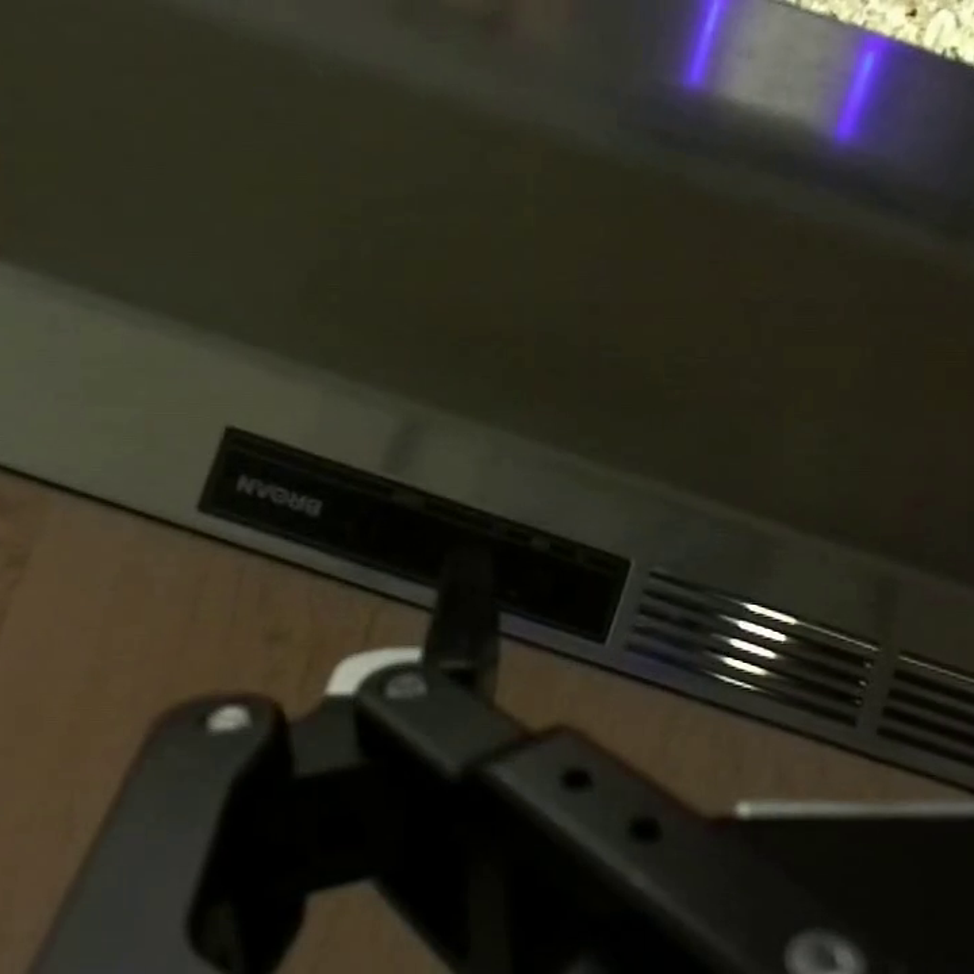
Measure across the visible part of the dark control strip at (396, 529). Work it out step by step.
Physical size ≈ 14.5 cm
Opposite edges: (211, 468), (617, 602)
Apparent size = √((617 − 211)² + (602 − 468)²) = 428 px
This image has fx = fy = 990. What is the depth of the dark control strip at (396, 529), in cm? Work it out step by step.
Distance from the camera = focal length × physical size ÷ apparent size = 990 × 14.5 ÷ 428 = 33.5 cm
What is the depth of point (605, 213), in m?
0.239
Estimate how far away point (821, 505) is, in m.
0.332
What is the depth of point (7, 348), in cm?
33.7
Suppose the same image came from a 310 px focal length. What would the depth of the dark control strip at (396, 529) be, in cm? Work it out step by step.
Distance from the camera = focal length × physical size ÷ apparent size = 310 × 14.5 ÷ 428 = 10.5 cm
